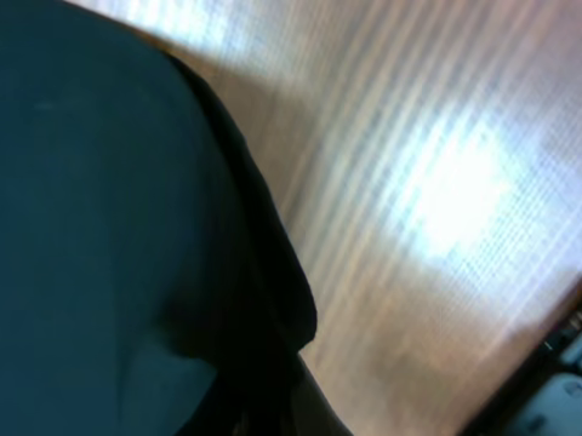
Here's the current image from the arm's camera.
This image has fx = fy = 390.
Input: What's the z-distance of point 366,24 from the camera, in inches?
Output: Approximately 7.6 in.
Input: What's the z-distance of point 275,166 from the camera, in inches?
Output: It's 8.8 in away.
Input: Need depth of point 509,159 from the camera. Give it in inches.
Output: It's about 8.8 in away.
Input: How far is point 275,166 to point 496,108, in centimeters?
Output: I get 12.0 cm.
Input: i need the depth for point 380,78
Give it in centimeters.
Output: That's 20.4 cm.
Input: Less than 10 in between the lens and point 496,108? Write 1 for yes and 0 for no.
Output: 1
